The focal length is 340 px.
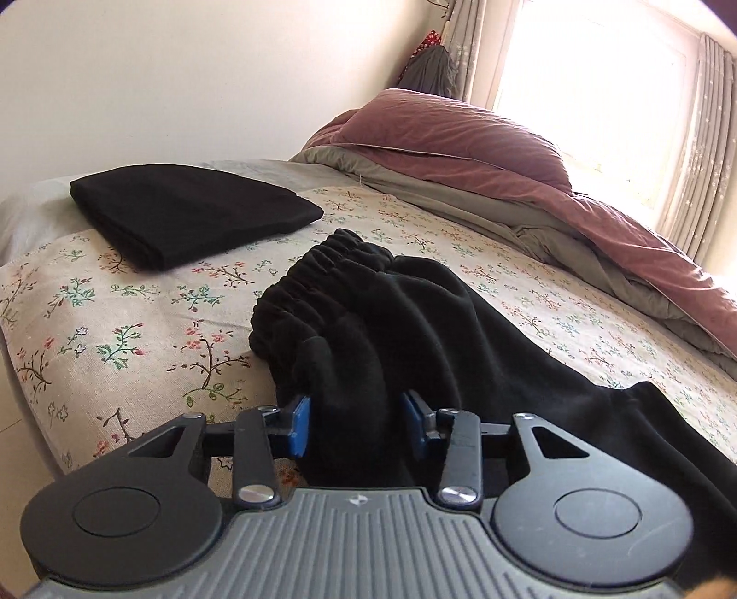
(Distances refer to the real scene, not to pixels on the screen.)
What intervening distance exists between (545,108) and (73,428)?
2.910 m

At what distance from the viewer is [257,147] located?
57.89 inches

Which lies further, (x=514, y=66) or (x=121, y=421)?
(x=514, y=66)

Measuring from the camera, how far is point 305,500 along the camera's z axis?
0.197ft

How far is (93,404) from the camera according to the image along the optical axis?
14.7 cm

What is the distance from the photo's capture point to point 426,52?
191.7 centimetres

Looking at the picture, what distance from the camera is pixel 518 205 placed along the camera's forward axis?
71.6cm

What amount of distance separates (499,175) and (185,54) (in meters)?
1.184

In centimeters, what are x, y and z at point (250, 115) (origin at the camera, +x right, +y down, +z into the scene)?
(-48.8, -91.0, 132.8)

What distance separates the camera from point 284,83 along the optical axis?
4.516 ft

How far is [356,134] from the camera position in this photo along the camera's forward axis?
887mm

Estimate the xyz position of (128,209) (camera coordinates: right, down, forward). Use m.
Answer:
(-0.252, -0.115, 0.304)

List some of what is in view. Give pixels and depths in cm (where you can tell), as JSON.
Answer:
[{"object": "curtained window", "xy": [599, 83]}, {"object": "folded black garment", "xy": [194, 217], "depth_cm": 33.9}, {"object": "elastic waistband", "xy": [323, 277], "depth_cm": 20.6}]

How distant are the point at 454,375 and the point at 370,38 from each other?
2.305 m

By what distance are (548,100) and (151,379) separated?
2.870 m

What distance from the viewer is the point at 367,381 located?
15.8cm

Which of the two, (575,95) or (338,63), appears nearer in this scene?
(338,63)

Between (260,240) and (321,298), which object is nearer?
(321,298)
